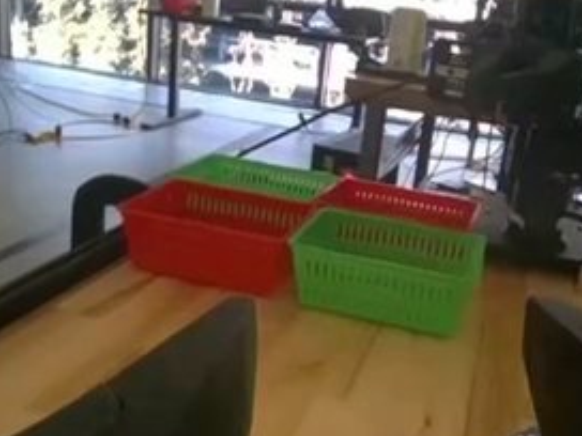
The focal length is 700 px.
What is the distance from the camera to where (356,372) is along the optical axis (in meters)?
0.49

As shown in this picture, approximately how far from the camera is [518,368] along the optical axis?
50.7cm

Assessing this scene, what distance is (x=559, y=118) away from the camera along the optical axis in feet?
1.73

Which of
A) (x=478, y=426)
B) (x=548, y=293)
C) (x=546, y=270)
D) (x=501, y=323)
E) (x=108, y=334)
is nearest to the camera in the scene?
(x=478, y=426)

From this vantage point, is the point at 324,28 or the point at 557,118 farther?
the point at 324,28

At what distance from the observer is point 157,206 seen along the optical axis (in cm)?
65.4

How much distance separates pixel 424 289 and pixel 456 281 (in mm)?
26

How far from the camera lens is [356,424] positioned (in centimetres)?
42.9

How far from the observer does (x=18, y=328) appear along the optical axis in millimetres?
505

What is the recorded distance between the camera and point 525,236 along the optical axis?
2.309 feet

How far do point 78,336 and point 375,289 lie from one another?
0.727 feet

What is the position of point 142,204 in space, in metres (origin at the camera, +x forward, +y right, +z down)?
(0.628, -0.131, -0.013)

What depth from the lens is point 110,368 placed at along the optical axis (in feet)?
1.53

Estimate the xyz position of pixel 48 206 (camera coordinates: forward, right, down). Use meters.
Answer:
(3.184, -1.079, -0.054)

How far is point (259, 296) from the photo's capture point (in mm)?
584

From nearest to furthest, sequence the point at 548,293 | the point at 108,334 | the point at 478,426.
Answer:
the point at 478,426
the point at 108,334
the point at 548,293

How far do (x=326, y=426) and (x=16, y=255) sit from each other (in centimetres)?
246.5

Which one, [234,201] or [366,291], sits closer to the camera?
[366,291]

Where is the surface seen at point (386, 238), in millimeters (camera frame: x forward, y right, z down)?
(637, 89, 19)

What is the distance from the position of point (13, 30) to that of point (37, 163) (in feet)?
4.86

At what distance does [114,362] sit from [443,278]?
0.24m

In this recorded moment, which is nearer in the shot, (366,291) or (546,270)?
(366,291)

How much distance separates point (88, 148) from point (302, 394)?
361.5 cm
